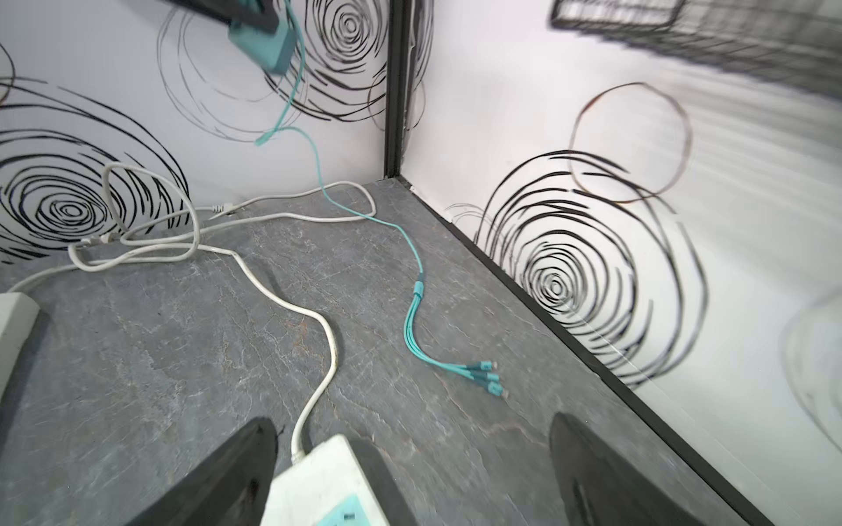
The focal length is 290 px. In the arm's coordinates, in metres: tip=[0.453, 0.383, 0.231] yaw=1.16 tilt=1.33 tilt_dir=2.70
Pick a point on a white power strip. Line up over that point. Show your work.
White power strip: pixel (320, 494)
Where the gripper would land: below the image
Error right in the image ≈ -0.051 m
Error up in the image ≈ 0.025 m
Image right, in the arm's axes = (cos(yaw), sin(yaw)) = (cos(1.16), sin(1.16)) = (0.399, 0.917)
Image up, in the arm's axes = (-sin(yaw), cos(yaw)) = (-0.917, 0.399)
Move = error right * image right + error up * image up = -0.051 * (0.399, 0.917) + 0.025 * (-0.917, 0.399) = (-0.043, -0.037) m
Goal = tip + move = (0.453, 0.383) + (-0.043, -0.037) = (0.410, 0.346) m
Distance to move = sqrt((-0.043)^2 + (-0.037)^2) = 0.057 m
Lined up before the move (within 0.02 m)? 0.057 >= 0.02, so no
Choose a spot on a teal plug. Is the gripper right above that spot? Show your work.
Teal plug: pixel (267, 48)
Where the gripper would land: below the image
Error right in the image ≈ -0.136 m
Error up in the image ≈ 0.270 m
Image right, in the arm's axes = (cos(yaw), sin(yaw)) = (cos(1.16), sin(1.16)) = (0.399, 0.917)
Image up, in the arm's axes = (-sin(yaw), cos(yaw)) = (-0.917, 0.399)
Move = error right * image right + error up * image up = -0.136 * (0.399, 0.917) + 0.270 * (-0.917, 0.399) = (-0.302, -0.017) m
Goal = tip + move = (0.453, 0.383) + (-0.302, -0.017) = (0.151, 0.366) m
Distance to move = sqrt((-0.302)^2 + (-0.017)^2) = 0.302 m
Lined up (within 0.02 m)? 0.302 >= 0.02, so no
